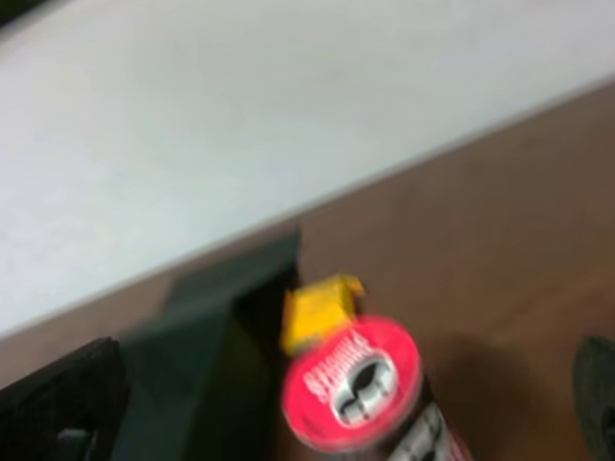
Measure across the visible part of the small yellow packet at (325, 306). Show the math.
Physical span ~ 8.1 cm
Opposite edges: (283, 328), (362, 288)
Span in pixels = sqrt((362 - 283)**2 + (328 - 288)**2) = 89 px
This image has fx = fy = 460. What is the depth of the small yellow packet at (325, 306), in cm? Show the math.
Depth = focal length * physical span / span in pixels = 460 * 8.1 / 89 = 41.9 cm
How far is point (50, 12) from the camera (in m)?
0.57
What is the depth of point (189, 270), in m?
0.64
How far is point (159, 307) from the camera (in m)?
0.58
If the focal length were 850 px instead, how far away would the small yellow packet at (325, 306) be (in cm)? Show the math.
Depth = focal length * physical span / span in pixels = 850 * 8.1 / 89 = 77.4 cm
